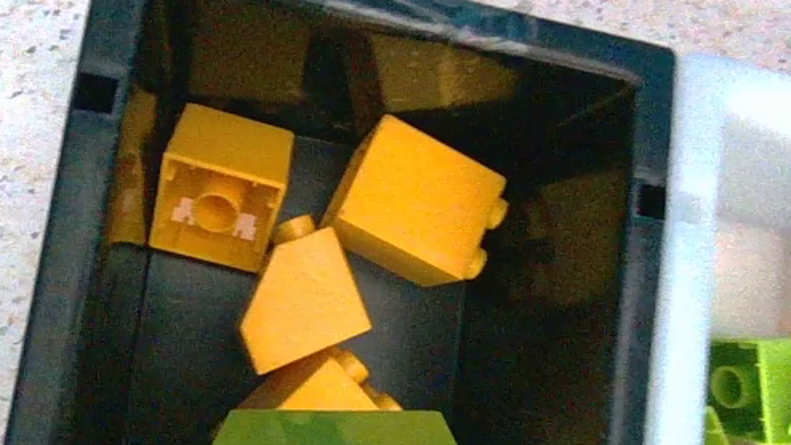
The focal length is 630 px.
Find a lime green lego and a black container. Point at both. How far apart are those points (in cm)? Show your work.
Lime green lego: pixel (762, 378), depth ≈ 18.2 cm
Black container: pixel (530, 351), depth ≈ 15.5 cm
Offset in the image plane ≈ 7.9 cm
Depth offset = 18.2 − 15.5 = 2.7 cm
Straight-line distance = √(offset in the image plane² + depth offset²) = √(7.9² + 2.7²) = 8.3 cm
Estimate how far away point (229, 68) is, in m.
0.15
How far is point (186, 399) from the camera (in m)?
0.18
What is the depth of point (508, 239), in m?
0.17
